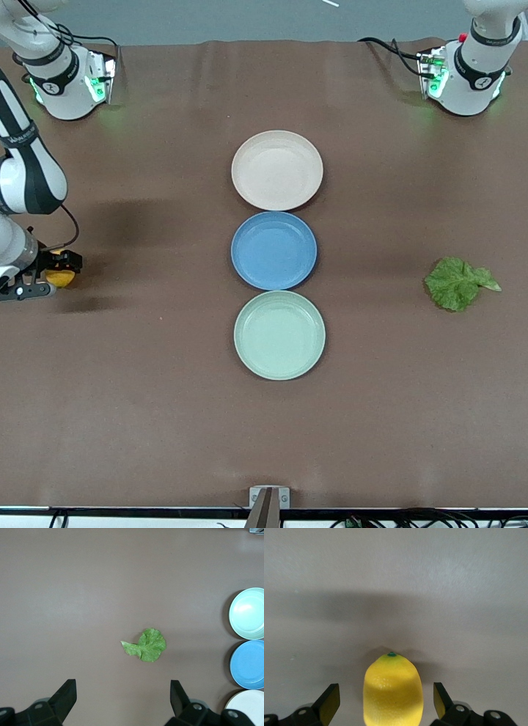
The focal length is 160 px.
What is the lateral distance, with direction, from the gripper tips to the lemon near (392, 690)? Right 0.3 inches.
